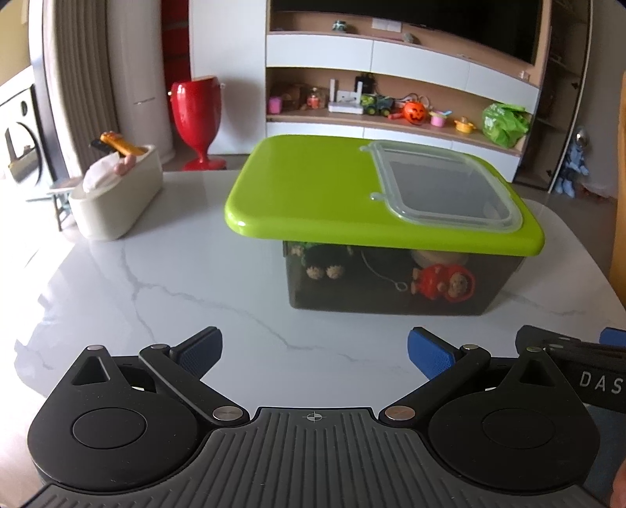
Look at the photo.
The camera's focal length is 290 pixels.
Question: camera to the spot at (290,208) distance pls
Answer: Its depth is about 27cm.

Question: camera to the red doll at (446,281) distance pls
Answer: Its depth is about 31cm.

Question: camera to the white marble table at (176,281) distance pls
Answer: Its depth is about 38cm.

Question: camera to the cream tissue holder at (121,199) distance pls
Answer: Its depth is about 42cm.

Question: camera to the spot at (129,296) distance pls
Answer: Its depth is about 36cm.

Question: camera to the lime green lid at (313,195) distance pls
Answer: Its depth is about 29cm.

